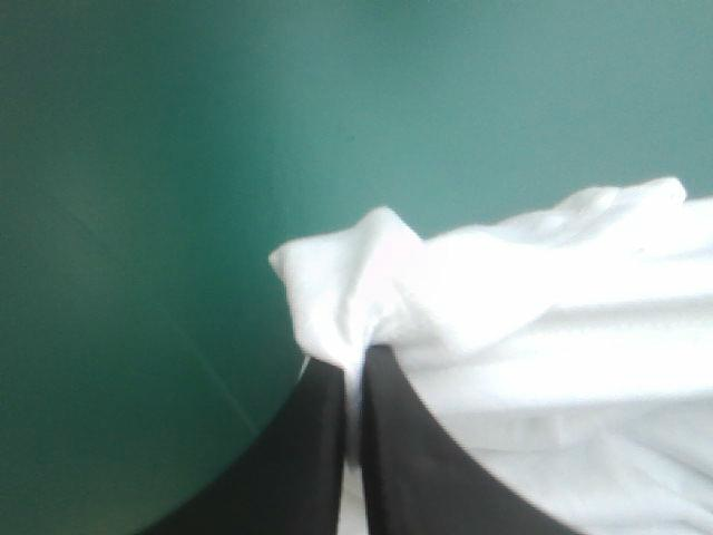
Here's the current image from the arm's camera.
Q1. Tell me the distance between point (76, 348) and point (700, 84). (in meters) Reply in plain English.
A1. Point (700, 84) lies at a distance from point (76, 348) of about 0.278 m.

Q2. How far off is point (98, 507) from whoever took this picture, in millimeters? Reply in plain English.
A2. From the viewpoint of this photo, point (98, 507) is 190 mm away.

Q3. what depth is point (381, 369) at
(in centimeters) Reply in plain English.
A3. Point (381, 369) has a depth from the camera of 10.3 cm.

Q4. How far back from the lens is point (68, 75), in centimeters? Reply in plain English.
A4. Point (68, 75) has a depth from the camera of 25.8 cm.

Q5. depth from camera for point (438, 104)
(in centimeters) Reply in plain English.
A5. Relative to the camera, point (438, 104) sits at a depth of 24.3 cm.

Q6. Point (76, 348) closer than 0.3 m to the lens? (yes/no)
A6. Yes

